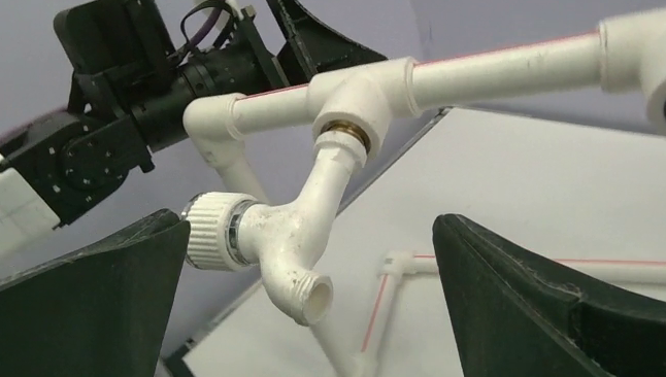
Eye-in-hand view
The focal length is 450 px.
Query: Tell me: point [128, 8] or point [361, 270], which is nearer the camera?
Result: Measured from the camera, the closer of point [128, 8] and point [361, 270] is point [128, 8].
Query: Tell me: point [200, 321] or point [577, 60], which is nearer the camera?
Result: In the depth comparison of point [200, 321] and point [577, 60], the closer one is point [577, 60].
Query: Ranking point [358, 58] and point [277, 347] by distance from the camera, which comes out farther?
Result: Out of point [358, 58] and point [277, 347], the one further from the camera is point [277, 347].
Query: Distance of point [543, 199] from the lens?
Result: Point [543, 199] appears at a camera distance of 65.8 cm.
Query: Give an estimate of the distance between point [543, 199] and point [200, 321].
Result: The real-world distance between point [543, 199] and point [200, 321] is approximately 56.6 cm.
